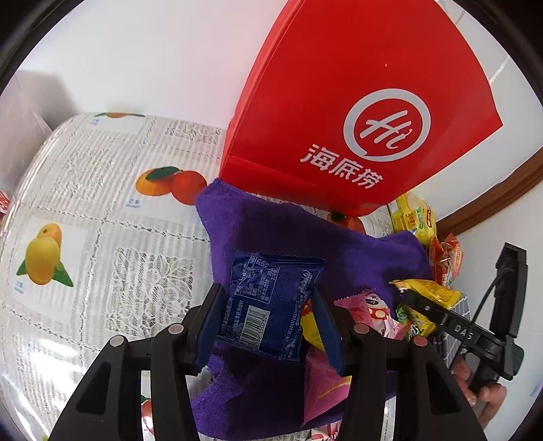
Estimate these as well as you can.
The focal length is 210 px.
Estimate how far from the lens point (308, 64) is.
100 millimeters
How far from the camera would you say point (175, 346) is?
63 millimeters
How much distance separates the camera from point (129, 294)?
147 millimeters
From the camera, how far is point (284, 169)?
204 millimeters
Is point (405, 204) in excess of 700 millimeters from the lens?
No
What depth would a depth sensor at the camera report for point (332, 157)?
180 millimeters
How far does point (183, 303) lie from the point of view of this shot?
165 millimeters
